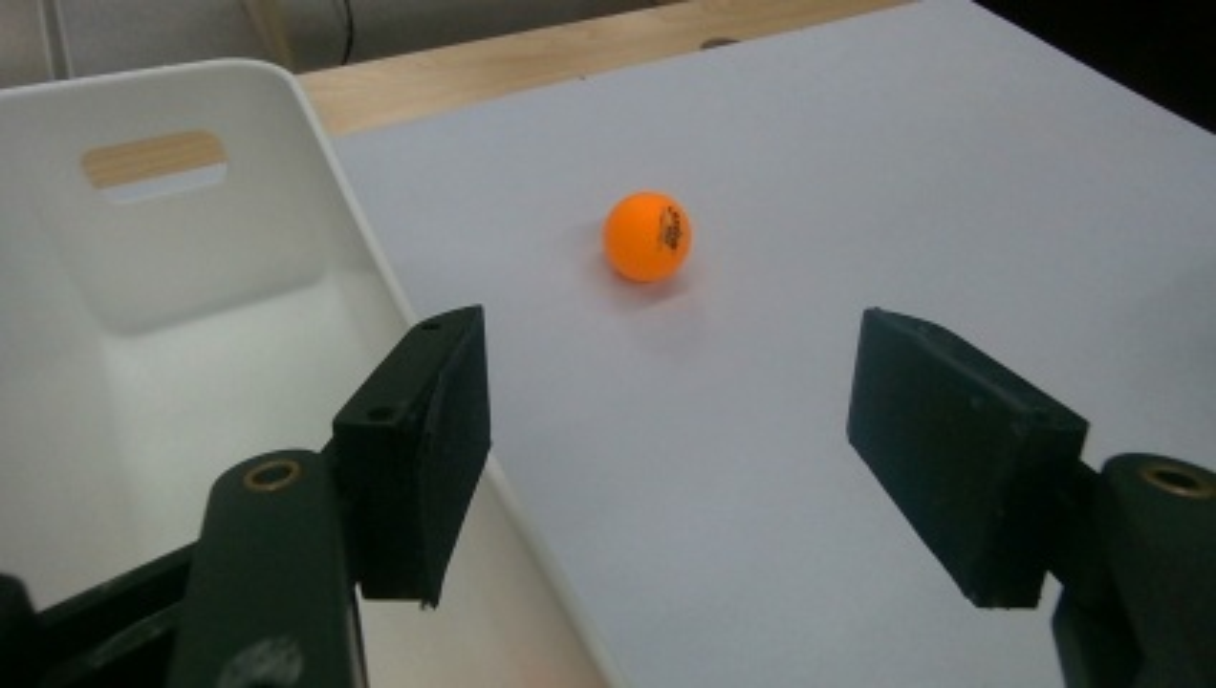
Can I get the width of the loose ball near (646, 239)? Tell me briefly.

It measures about 3.8 cm.

Estimate depth: the loose ball near (646, 239). Tell me briefly.

I'd estimate 26.9 cm.

